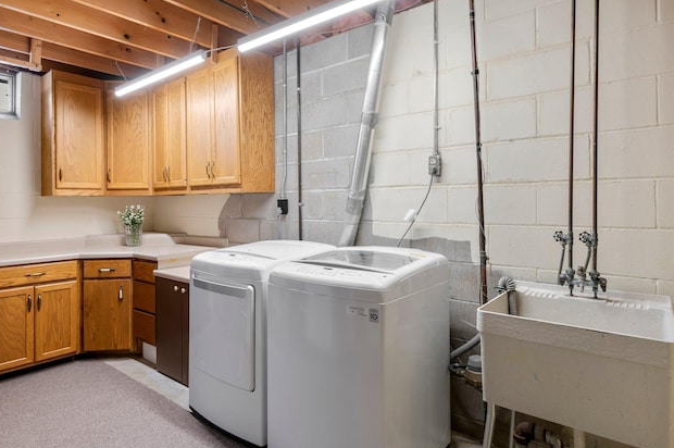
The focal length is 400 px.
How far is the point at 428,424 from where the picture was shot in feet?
6.33

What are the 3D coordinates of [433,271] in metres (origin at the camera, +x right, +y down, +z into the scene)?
(0.48, 0.23, 1.97)

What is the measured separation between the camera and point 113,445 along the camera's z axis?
86.2 inches

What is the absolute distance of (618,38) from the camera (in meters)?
1.80

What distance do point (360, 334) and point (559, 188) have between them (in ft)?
3.99

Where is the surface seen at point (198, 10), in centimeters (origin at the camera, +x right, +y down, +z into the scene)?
(-91, -140, 258)

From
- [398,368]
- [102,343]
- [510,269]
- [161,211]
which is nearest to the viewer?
[398,368]

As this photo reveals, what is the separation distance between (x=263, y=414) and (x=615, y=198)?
2.02m

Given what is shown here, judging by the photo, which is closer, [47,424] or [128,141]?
[47,424]

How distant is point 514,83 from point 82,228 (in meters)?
4.03

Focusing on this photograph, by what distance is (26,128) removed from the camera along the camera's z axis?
141 inches

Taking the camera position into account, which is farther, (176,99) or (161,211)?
(161,211)

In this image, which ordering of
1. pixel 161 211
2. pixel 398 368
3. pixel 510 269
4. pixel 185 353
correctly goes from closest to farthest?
1. pixel 398 368
2. pixel 510 269
3. pixel 185 353
4. pixel 161 211

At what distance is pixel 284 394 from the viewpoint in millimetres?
1916

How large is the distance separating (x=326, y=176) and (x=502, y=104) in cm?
126

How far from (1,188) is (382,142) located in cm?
336

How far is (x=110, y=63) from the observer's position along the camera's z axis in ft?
12.3

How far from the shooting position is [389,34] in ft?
8.13

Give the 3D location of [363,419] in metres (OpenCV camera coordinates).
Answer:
(0.11, 0.81, 1.64)

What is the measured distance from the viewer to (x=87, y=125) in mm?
3712

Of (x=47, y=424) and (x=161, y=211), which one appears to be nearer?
(x=47, y=424)

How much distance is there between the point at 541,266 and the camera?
2.00 meters

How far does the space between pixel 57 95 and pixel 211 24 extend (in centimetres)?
162
